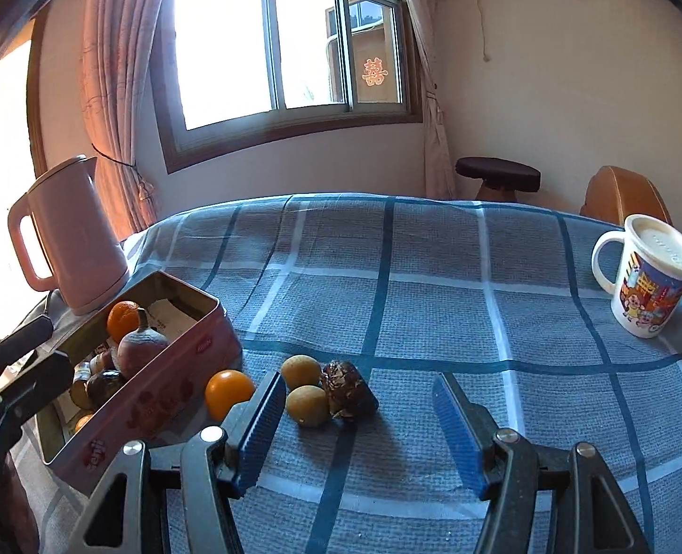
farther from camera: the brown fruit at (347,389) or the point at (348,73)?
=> the point at (348,73)
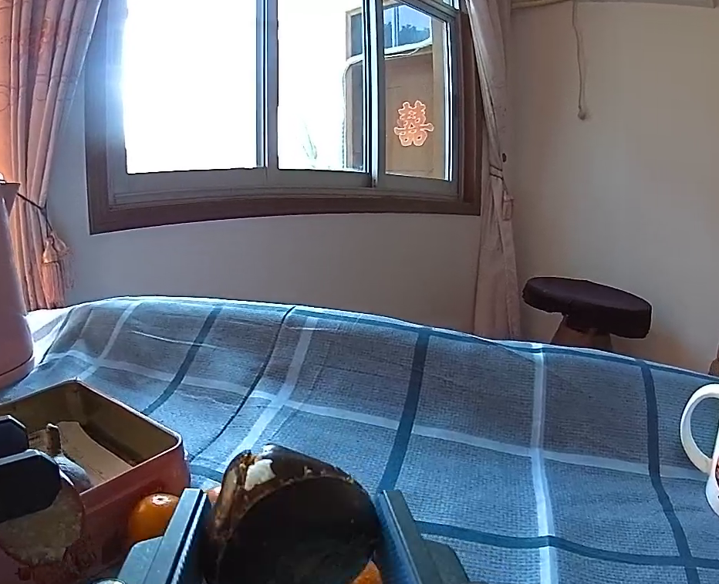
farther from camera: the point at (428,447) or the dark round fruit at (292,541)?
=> the point at (428,447)
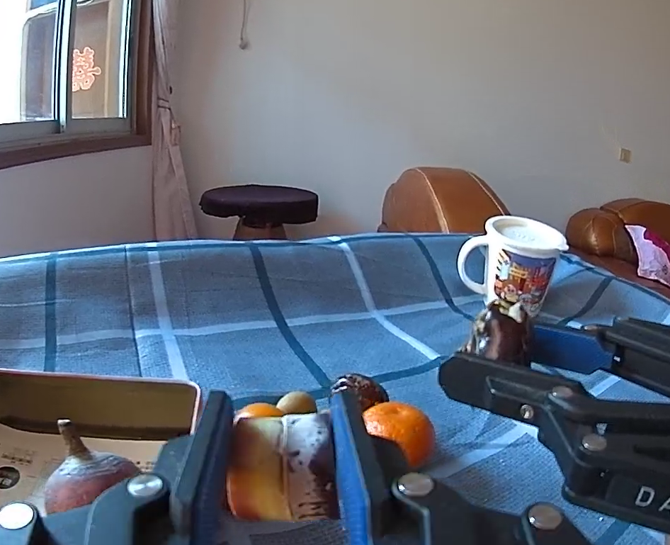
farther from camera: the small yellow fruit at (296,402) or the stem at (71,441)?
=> the small yellow fruit
